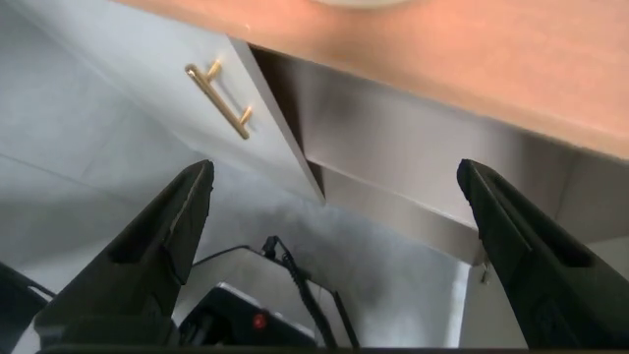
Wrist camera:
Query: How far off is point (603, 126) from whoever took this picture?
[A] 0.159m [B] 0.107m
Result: [A] 0.159m
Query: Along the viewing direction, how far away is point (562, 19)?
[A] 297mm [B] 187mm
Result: [B] 187mm
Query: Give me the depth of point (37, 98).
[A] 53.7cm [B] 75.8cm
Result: [A] 53.7cm
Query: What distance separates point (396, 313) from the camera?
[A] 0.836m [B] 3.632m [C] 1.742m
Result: [A] 0.836m
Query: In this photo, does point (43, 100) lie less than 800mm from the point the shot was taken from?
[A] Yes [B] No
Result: [A] Yes
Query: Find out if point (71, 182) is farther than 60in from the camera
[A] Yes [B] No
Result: [B] No
